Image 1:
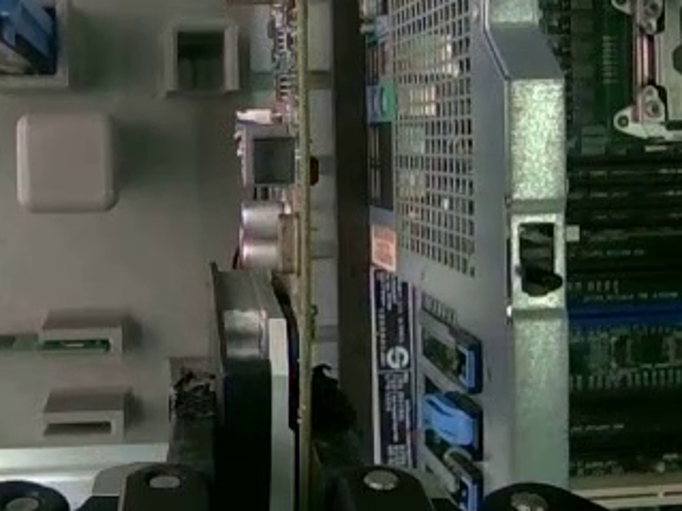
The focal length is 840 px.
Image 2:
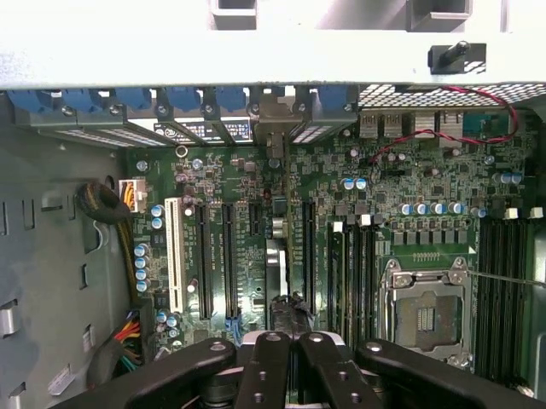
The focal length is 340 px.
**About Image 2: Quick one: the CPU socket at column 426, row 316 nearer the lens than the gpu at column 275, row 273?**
No.

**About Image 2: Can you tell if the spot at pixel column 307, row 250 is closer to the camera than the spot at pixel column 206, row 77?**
No.

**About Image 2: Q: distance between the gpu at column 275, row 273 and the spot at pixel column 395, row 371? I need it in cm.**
roughly 10.9 cm

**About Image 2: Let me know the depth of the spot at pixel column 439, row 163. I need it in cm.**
Somewhere near 26.3 cm.

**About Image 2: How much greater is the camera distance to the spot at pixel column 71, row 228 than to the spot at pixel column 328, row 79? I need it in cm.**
Depth difference is 8.2 cm.

